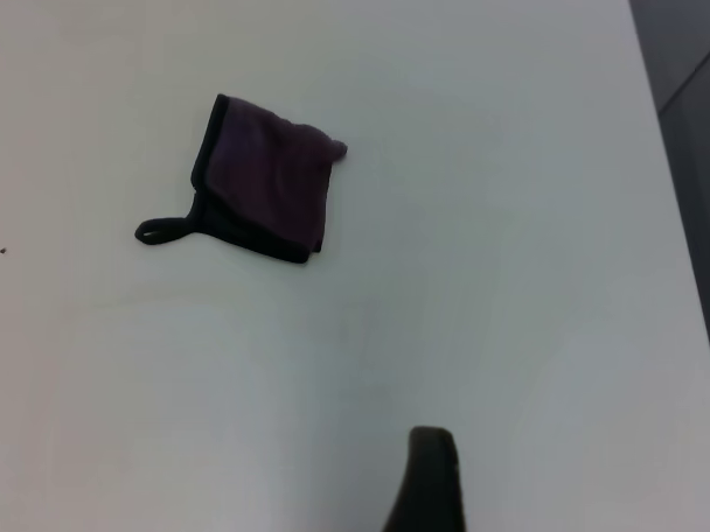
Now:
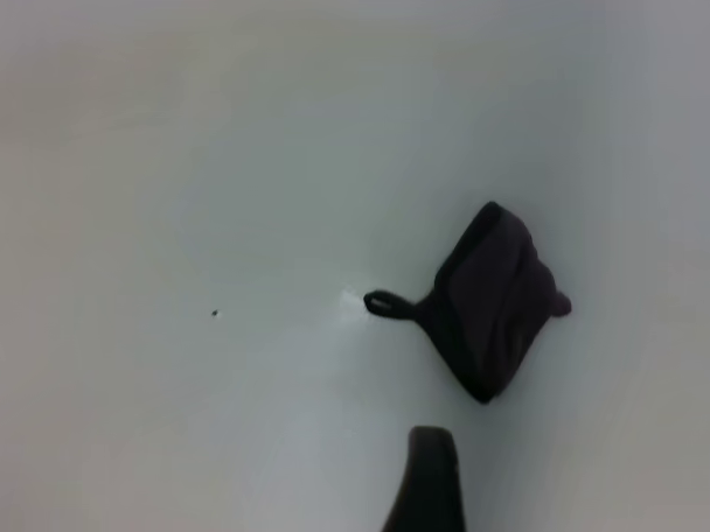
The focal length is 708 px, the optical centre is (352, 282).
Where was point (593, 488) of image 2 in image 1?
[430, 321]
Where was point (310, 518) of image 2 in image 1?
[149, 426]
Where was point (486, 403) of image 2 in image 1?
[306, 262]
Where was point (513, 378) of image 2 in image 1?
[325, 240]
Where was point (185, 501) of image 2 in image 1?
[0, 445]
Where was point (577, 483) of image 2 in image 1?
[413, 320]
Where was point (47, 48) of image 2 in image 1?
out of view
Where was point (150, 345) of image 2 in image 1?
out of view
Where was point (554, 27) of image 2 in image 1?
out of view
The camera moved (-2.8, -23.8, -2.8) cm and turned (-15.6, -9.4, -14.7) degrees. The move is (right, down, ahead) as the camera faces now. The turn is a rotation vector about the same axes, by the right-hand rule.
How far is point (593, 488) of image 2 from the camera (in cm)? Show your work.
In image 1: (430, 321)
Lens distortion: small
Without the rotation = (430, 321) rotated by (15.6, 9.4, 14.7) degrees = (565, 161)
Shift in y = 161 - 488 = -327 px
Pixels from centre = 161 - 282 = -121 px
Depth = (focal length * move down - pixels from centre * move ahead) / shift = (708 * (-23.8) - (-121) * (-2.8)) / (-327) = (-16850.4 - 338.8) / (-327) = -17189.2 / (-327) = 52.6 cm
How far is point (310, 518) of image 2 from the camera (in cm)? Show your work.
In image 1: (149, 426)
Lens distortion: small
Without the rotation = (149, 426) rotated by (15.6, 9.4, 14.7) degrees = (267, 192)
Shift in y = 192 - 518 = -326 px
Pixels from centre = 192 - 282 = -90 px
Depth = (focal length * move down - pixels from centre * move ahead) / shift = (708 * (-23.8) - (-90) * (-2.8)) / (-326) = (-16850.4 - 252) / (-326) = -17102.4 / (-326) = 52.5 cm
